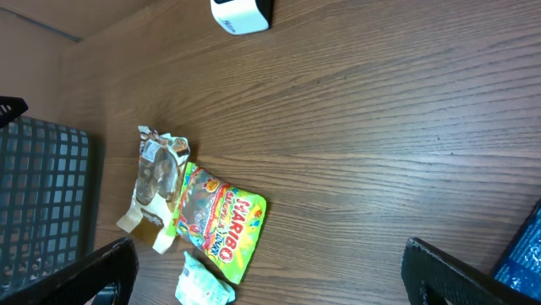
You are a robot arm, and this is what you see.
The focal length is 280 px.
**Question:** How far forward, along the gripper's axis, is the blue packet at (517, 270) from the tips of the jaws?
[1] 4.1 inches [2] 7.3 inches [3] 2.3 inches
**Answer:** 1

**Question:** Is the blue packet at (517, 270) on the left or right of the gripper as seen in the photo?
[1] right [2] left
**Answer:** 1

